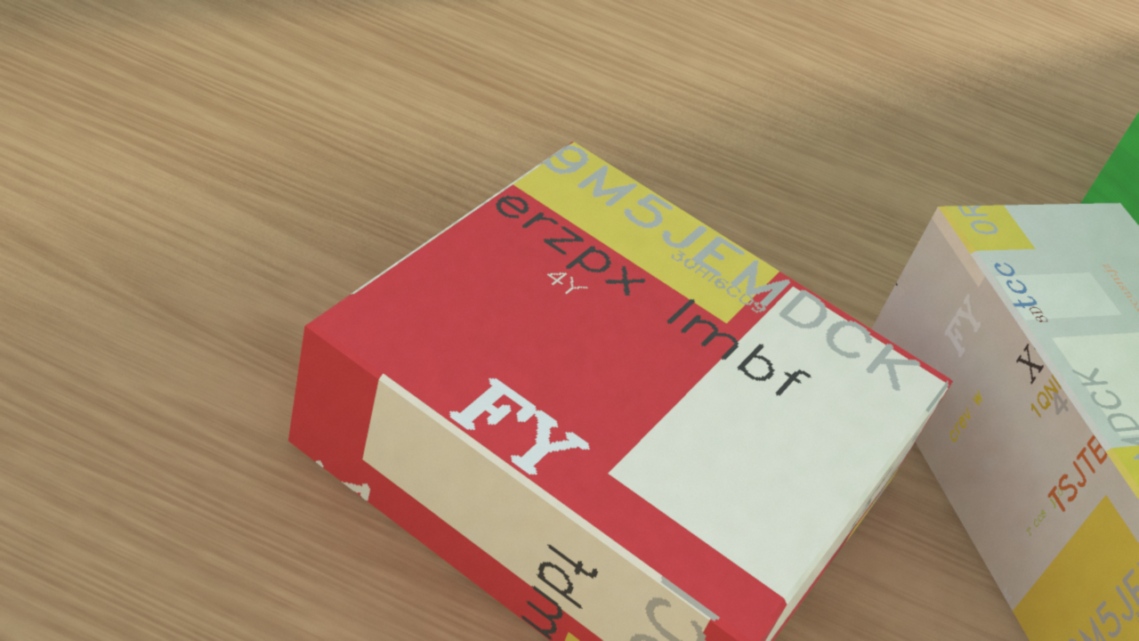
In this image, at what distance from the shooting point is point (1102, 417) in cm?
22.7

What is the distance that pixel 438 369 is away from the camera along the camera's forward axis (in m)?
0.215

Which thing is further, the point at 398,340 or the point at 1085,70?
the point at 1085,70

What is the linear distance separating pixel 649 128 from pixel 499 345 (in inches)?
4.72

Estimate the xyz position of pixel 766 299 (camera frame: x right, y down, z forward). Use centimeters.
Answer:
(3.5, -0.4, 24.5)

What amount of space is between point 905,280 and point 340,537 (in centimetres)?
12.1

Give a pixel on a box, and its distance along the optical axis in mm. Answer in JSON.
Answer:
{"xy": [609, 411], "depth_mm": 217}

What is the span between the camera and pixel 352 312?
0.719 feet

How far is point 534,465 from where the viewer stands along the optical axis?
0.206 meters

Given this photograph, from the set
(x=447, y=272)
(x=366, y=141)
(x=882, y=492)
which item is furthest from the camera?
(x=366, y=141)

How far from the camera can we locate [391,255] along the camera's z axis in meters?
0.275

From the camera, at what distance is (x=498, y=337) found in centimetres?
22.3

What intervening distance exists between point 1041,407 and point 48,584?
0.163 metres

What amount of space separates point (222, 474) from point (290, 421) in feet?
0.053

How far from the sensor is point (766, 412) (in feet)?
0.739

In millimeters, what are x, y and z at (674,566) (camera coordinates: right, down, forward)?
(15, 35, 198)

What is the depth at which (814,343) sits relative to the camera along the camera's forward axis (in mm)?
240

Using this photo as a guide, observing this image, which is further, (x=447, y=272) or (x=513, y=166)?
(x=513, y=166)
